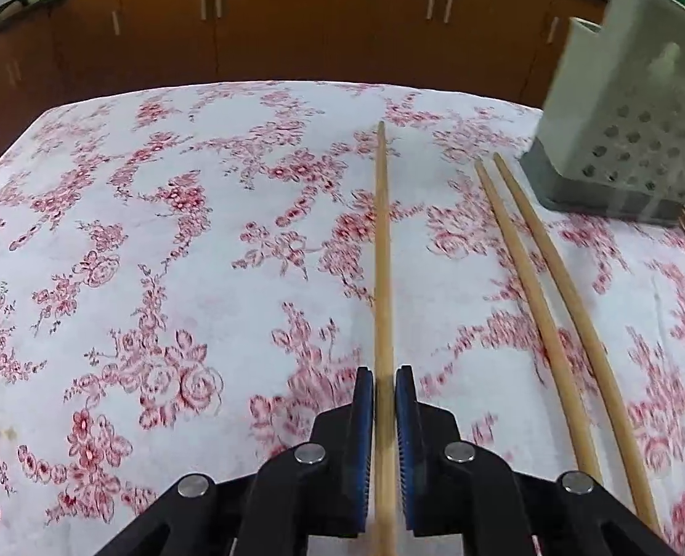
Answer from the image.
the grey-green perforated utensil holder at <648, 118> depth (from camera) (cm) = 13.6
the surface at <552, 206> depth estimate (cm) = 19.3
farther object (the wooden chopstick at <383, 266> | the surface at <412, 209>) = surface at <412, 209>
